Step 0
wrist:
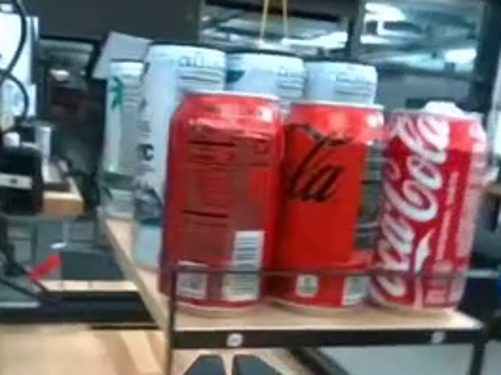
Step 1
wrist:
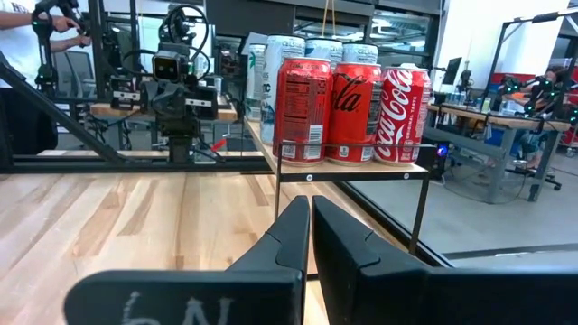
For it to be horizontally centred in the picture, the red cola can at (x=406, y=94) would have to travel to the left.
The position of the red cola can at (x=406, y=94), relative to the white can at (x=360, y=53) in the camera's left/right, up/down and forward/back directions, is 4.2 centimetres to the right, 7.5 centimetres down and 6.8 centimetres back.
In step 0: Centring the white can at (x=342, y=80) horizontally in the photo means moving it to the left.
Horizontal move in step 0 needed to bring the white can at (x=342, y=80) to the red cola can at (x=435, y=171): right.
